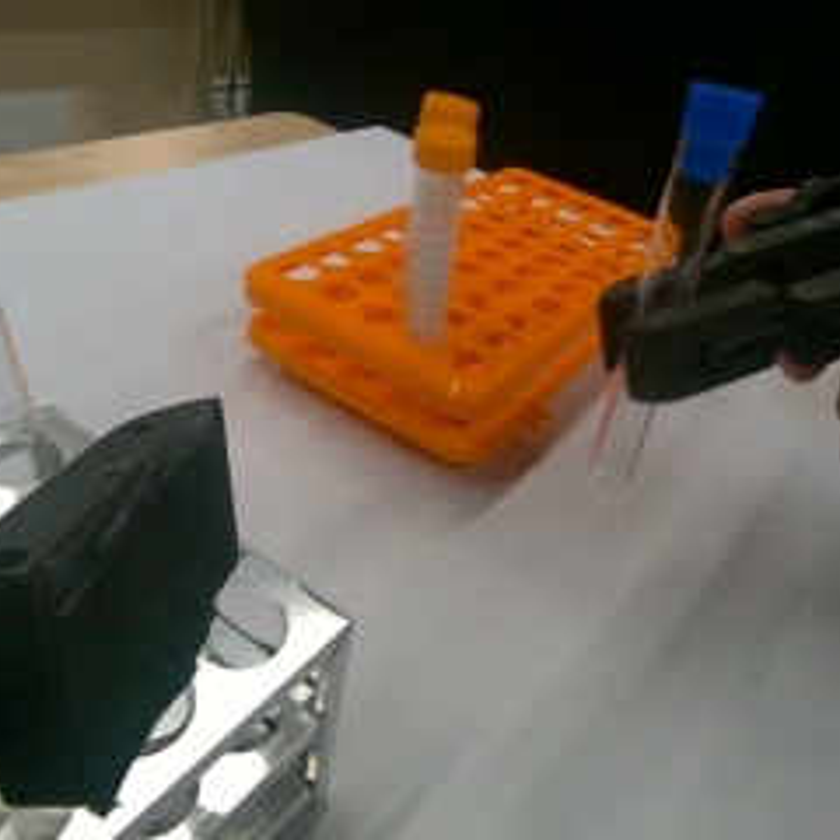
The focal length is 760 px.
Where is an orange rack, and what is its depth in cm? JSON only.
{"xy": [554, 243], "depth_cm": 40.4}
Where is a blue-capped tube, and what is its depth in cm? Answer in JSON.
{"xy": [719, 113], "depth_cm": 17.2}
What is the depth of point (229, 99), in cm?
179.9
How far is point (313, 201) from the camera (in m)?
0.498
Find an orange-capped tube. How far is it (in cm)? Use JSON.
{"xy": [446, 145], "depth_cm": 24.8}
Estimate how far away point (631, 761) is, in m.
0.230
